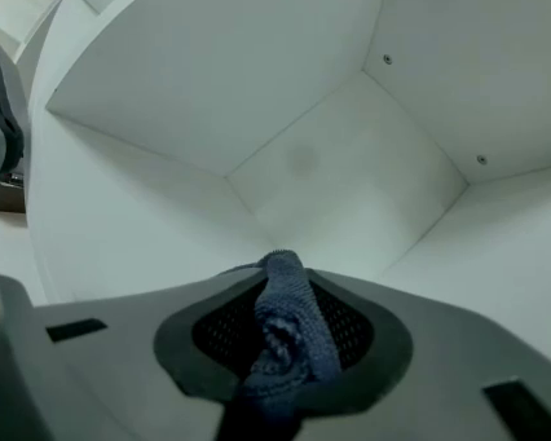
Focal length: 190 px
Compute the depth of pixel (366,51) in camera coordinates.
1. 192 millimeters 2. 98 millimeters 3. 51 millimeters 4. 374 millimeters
1
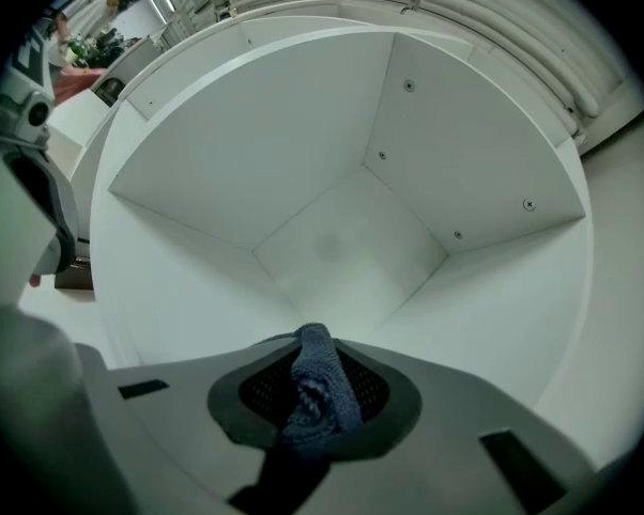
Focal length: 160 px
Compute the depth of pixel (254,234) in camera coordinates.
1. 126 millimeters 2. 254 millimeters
2
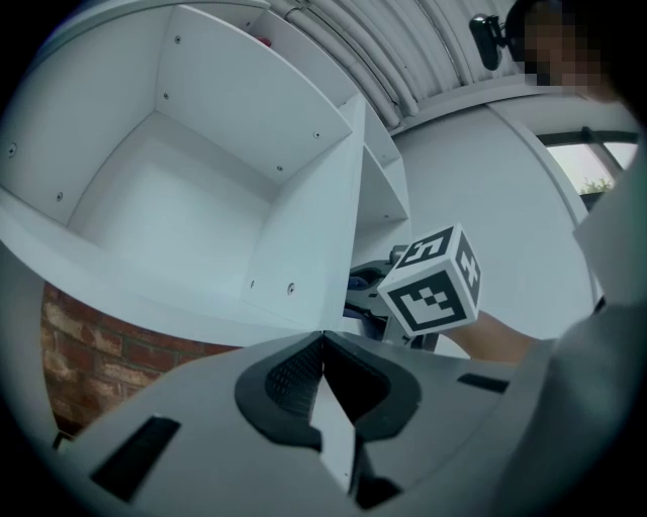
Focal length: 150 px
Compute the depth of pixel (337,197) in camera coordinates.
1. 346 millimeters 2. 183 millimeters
2
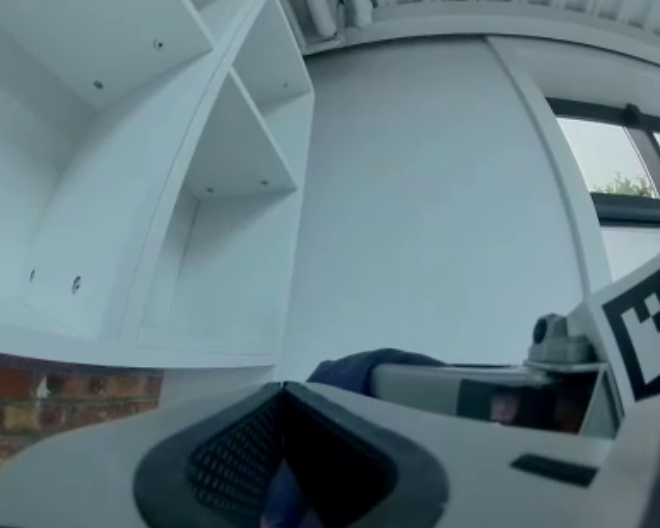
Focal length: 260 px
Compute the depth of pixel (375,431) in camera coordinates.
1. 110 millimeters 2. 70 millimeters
2
